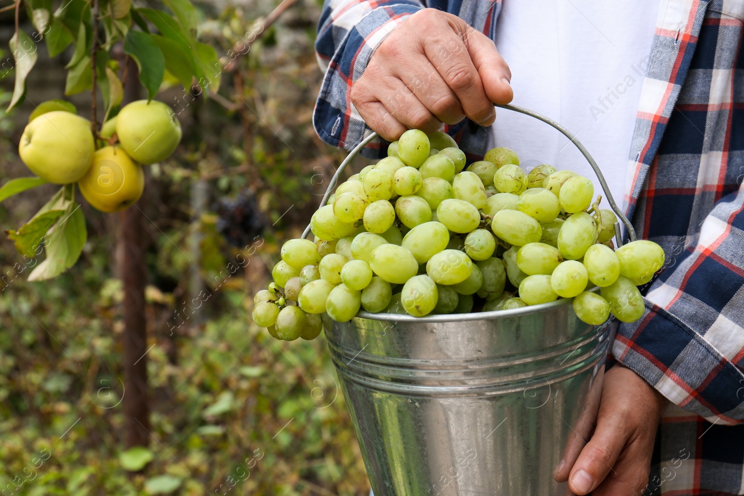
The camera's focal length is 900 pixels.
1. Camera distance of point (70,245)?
About 86.5cm.
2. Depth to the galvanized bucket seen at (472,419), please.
About 66.6cm.
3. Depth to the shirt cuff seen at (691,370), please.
About 74.5cm.
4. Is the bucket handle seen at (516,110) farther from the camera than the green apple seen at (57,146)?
No.
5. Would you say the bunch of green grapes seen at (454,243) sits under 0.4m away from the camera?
No.
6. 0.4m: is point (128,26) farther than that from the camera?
Yes.
